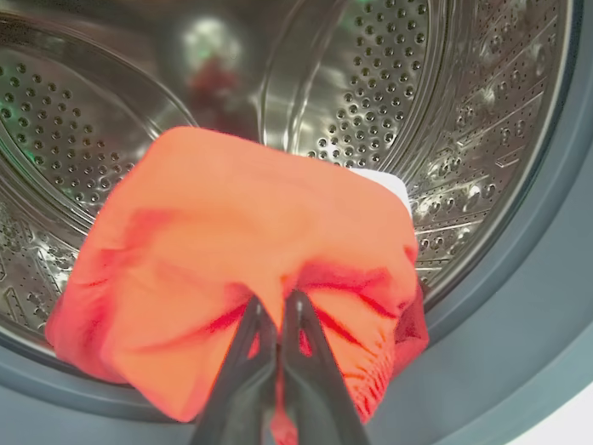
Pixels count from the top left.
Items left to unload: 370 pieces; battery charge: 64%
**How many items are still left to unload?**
370 pieces

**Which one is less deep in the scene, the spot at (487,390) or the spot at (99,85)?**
I'd say the spot at (487,390).

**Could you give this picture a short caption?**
Gripper pulling laundry from a machine

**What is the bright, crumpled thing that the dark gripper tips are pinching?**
It is a piece of orange-red fabric, probably a garment.

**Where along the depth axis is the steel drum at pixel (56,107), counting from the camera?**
Somewhere near 0.422 meters.

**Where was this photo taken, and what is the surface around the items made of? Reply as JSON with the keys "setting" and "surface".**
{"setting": "inside a washing machine or dryer", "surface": "perforated shiny metal"}

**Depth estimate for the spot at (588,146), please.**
Looks like 0.159 meters.

